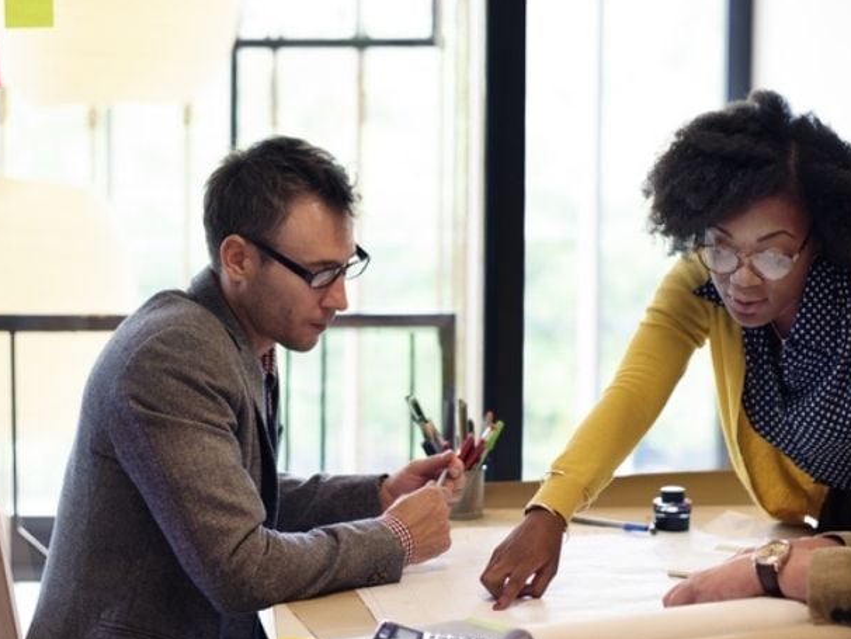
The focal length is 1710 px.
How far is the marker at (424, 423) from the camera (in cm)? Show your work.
Edge pixels: (411, 394), (437, 454)
Real span across the line of sight ≈ 9.6 cm
Span in the image = sqrt((437 - 411)^2 + (454 - 394)^2) = 65 px
Depth = focal length * real span / span in the image = 1710 * 9.6 / 65 = 252.6 cm
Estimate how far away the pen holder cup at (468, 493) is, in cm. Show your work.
Edge pixels: (469, 470), (467, 520)
Real span across the line of sight ≈ 7.4 cm
Span in the image = sqrt((469 - 467)^2 + (520 - 470)^2) = 50 px
Depth = focal length * real span / span in the image = 1710 * 7.4 / 50 = 253.1 cm
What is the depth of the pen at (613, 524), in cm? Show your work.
Edge pixels: (571, 519), (655, 529)
Real span across the line of sight ≈ 12.1 cm
Span in the image = sqrt((655 - 571)^2 + (529 - 519)^2) = 85 px
Depth = focal length * real span / span in the image = 1710 * 12.1 / 85 = 243.4 cm
